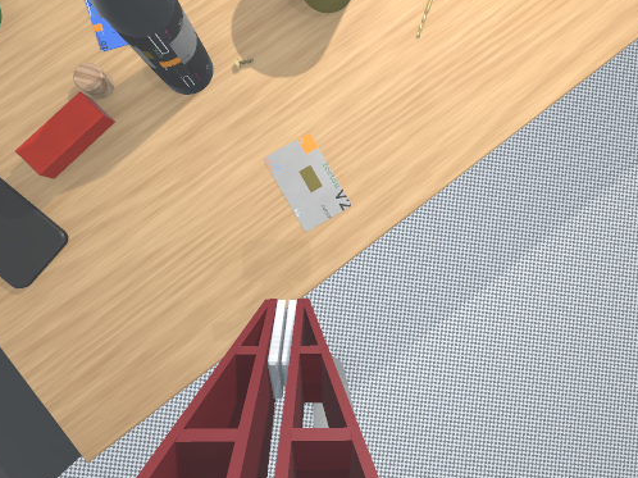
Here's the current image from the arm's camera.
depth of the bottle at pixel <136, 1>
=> 0.219 m.
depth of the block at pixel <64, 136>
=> 0.318 m.
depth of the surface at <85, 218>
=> 0.339 m.
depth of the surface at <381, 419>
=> 1.007 m.
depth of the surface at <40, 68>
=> 0.340 m.
